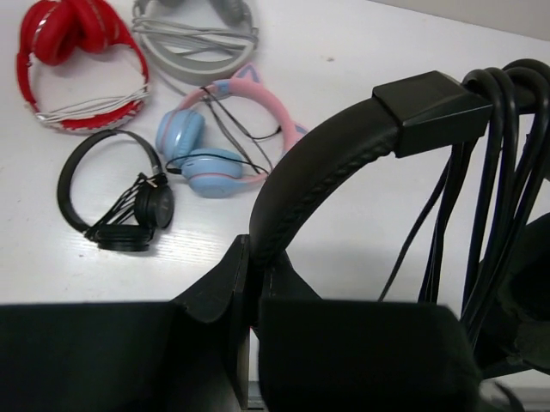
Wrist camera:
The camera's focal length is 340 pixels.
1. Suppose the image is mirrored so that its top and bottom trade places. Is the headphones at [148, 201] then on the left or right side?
Left.
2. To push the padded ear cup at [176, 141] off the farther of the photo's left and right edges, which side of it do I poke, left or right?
Left.
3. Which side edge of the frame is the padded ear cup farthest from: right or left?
Right.
